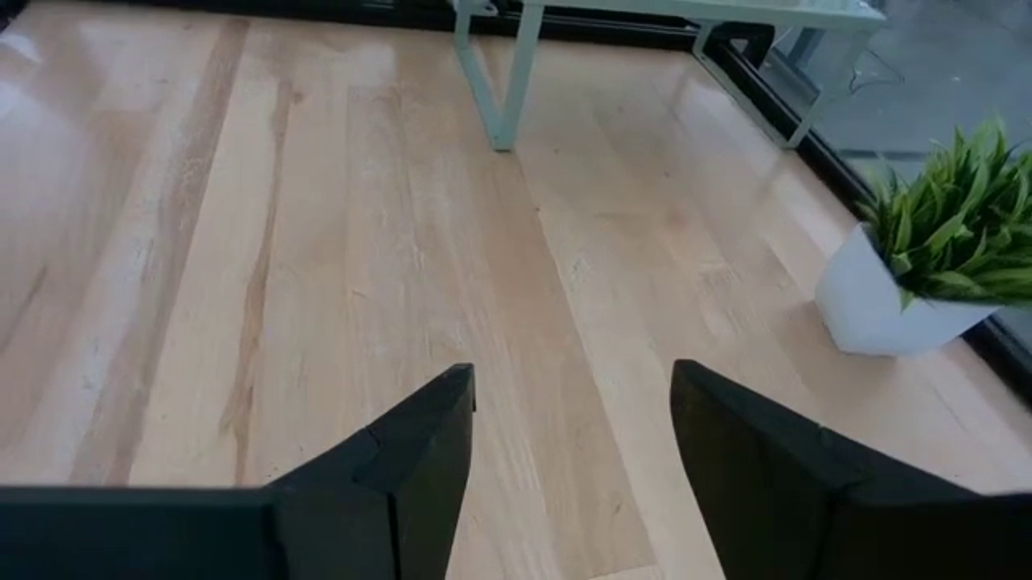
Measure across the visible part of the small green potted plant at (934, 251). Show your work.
Actual size ≈ 9.7 cm
Opposite edges: (900, 179), (970, 325)
Size in the image = sqrt((970 - 900)^2 + (325 - 179)^2) = 162 px
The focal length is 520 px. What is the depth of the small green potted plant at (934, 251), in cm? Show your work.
Depth = focal length * actual size / size in the image = 520 * 9.7 / 162 = 31.1 cm
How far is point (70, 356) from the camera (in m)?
0.263
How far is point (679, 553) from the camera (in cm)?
25.0
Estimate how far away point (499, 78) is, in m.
0.526
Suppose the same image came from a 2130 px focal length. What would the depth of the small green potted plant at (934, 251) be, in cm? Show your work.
Depth = focal length * actual size / size in the image = 2130 * 9.7 / 162 = 127.5 cm
